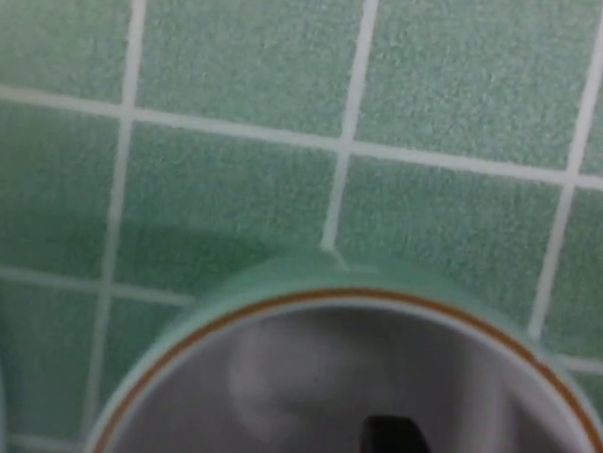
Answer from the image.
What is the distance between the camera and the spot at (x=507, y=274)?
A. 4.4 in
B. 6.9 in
B.
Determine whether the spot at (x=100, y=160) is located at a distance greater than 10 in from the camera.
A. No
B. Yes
A.
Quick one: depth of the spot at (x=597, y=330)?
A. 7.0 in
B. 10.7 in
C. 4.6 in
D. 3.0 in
A.
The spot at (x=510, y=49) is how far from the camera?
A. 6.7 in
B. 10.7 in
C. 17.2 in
A.
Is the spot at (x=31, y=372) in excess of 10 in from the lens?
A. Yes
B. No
B.
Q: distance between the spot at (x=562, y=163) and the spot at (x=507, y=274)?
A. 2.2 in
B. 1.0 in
B.
